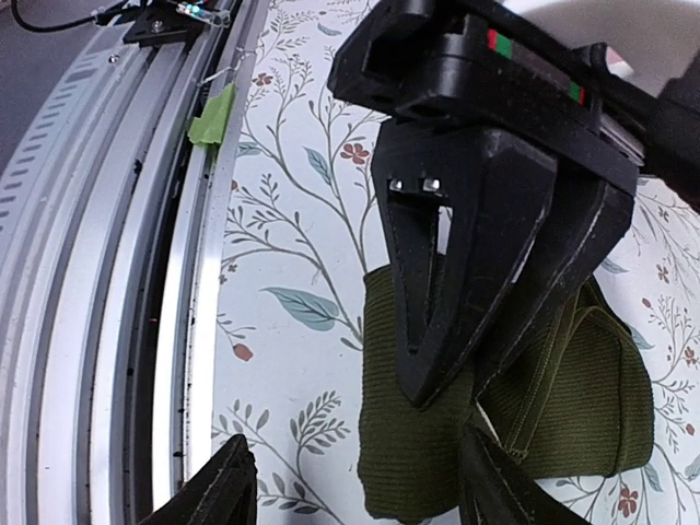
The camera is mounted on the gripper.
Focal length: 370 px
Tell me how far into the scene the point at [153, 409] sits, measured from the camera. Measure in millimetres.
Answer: 141
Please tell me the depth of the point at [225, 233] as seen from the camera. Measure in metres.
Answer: 0.17
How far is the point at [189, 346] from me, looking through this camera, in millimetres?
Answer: 157
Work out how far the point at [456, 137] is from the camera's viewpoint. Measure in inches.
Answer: 3
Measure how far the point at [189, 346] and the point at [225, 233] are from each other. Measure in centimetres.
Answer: 6
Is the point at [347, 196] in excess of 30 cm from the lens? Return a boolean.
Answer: False
